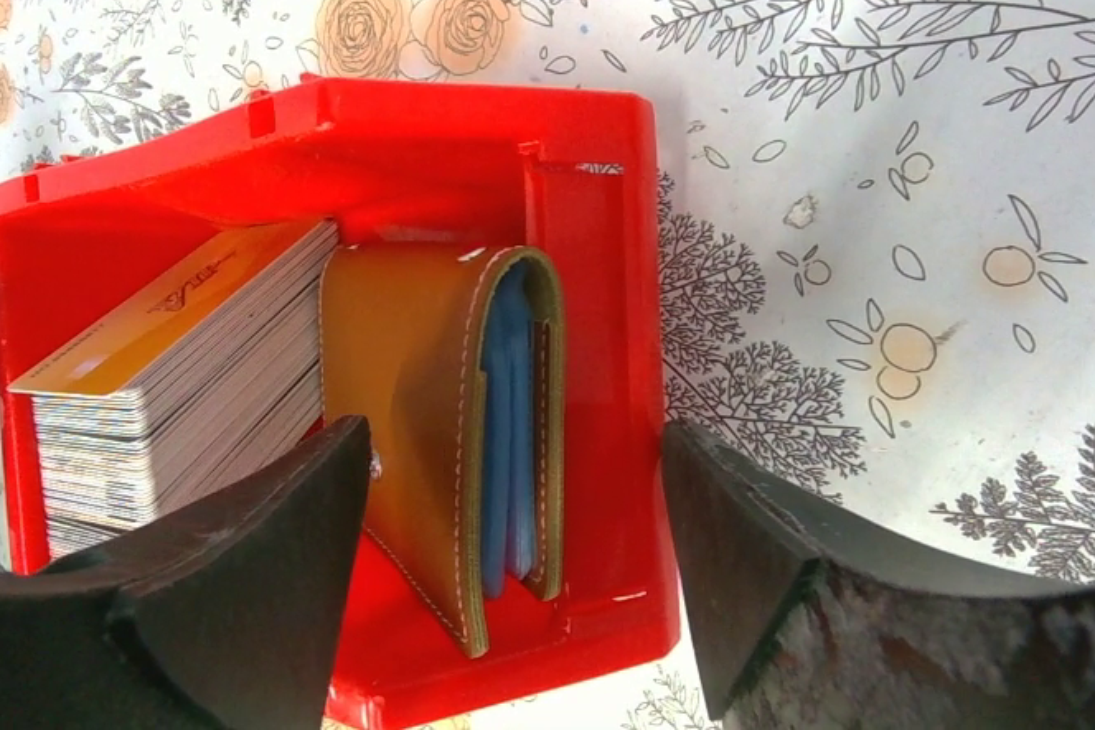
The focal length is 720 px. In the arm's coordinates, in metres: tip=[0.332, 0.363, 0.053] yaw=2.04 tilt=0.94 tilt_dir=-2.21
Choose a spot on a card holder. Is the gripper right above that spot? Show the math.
Card holder: pixel (441, 313)
Going straight down, the gripper lands at: (513, 430)
Gap right in the picture ~ -0.008 m
Gap up in the picture ~ 0.024 m
Picture right, in the arm's axes = (cos(yaw), sin(yaw)) = (cos(2.04), sin(2.04)) = (-0.452, 0.892)
Picture up, in the arm's axes = (-sin(yaw), cos(yaw)) = (-0.892, -0.452)
Move = gap right * picture right + gap up * picture up = -0.008 * (-0.452, 0.892) + 0.024 * (-0.892, -0.452) = (-0.018, -0.018) m
New position = tip + move = (0.332, 0.363) + (-0.018, -0.018) = (0.314, 0.345) m
Length of the move = sqrt((-0.018)**2 + (-0.018)**2) = 0.025 m
Lined up (within 0.02 m)? 0.025 >= 0.02, so no
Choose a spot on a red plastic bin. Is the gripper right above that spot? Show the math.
Red plastic bin: pixel (479, 165)
Going straight down, the gripper lands at: (513, 430)
Gap right in the picture ~ -0.011 m
Gap up in the picture ~ 0.056 m
Picture right, in the arm's axes = (cos(yaw), sin(yaw)) = (cos(2.04), sin(2.04)) = (-0.452, 0.892)
Picture up, in the arm's axes = (-sin(yaw), cos(yaw)) = (-0.892, -0.452)
Move = gap right * picture right + gap up * picture up = -0.011 * (-0.452, 0.892) + 0.056 * (-0.892, -0.452) = (-0.045, -0.035) m
New position = tip + move = (0.332, 0.363) + (-0.045, -0.035) = (0.287, 0.328) m
Length of the move = sqrt((-0.045)**2 + (-0.035)**2) = 0.057 m
Lined up (within 0.02 m)? 0.057 >= 0.02, so no
